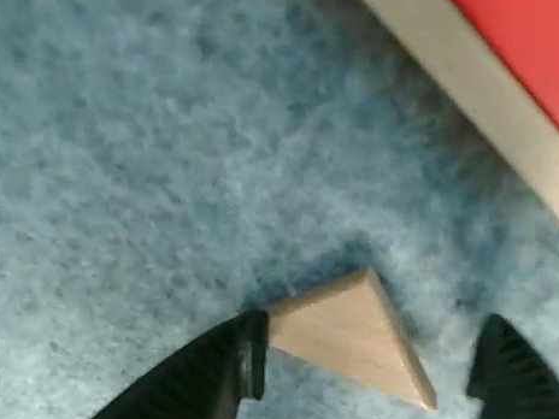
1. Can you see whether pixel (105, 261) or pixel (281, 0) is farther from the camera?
pixel (105, 261)
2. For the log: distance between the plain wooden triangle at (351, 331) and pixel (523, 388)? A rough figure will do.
4 centimeters
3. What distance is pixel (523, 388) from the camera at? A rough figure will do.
9 centimeters
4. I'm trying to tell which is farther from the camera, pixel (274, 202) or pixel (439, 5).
pixel (274, 202)
